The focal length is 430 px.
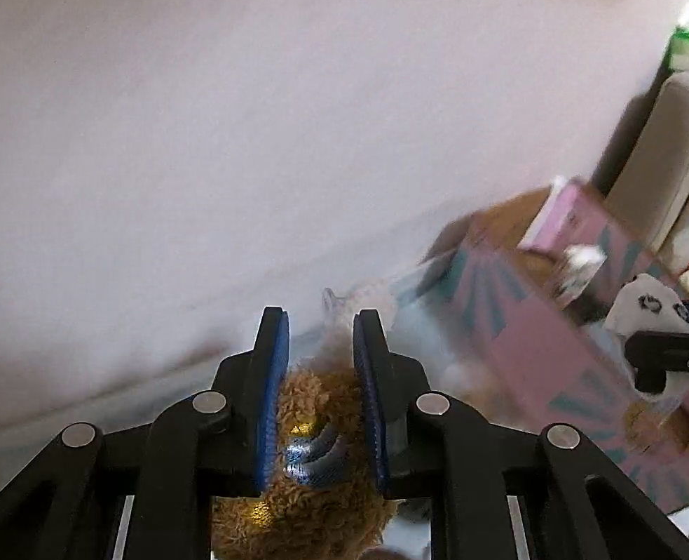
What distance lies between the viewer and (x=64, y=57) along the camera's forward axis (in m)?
0.11

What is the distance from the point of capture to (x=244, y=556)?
0.09 meters

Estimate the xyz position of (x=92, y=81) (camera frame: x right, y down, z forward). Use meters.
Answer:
(-0.094, -0.072, 0.128)

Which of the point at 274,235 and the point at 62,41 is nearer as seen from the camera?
the point at 62,41

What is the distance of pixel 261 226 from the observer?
25.2cm

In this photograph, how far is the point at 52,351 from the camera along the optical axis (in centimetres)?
19.8

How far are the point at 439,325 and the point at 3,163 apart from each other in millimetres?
397

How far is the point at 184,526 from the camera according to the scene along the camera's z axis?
52 mm

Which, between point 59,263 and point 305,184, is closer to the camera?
point 59,263

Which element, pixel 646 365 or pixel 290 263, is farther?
pixel 290 263

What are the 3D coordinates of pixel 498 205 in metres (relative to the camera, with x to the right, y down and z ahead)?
(0.159, -0.073, 0.419)

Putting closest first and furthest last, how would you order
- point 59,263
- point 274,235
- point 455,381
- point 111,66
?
point 111,66
point 59,263
point 274,235
point 455,381

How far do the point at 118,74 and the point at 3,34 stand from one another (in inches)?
1.99

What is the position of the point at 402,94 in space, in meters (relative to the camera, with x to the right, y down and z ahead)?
(0.038, -0.115, 0.251)

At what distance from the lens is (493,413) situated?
0.37m

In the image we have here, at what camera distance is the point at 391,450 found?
7.4 cm

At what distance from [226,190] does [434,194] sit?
202 mm

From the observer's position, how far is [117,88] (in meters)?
0.14

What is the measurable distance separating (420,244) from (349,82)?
0.21 meters

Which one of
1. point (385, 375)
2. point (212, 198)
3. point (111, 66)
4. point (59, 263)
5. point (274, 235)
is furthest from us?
point (274, 235)

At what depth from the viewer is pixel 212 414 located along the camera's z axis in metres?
0.08

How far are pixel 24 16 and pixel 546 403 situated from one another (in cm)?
43.3

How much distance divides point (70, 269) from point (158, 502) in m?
0.16
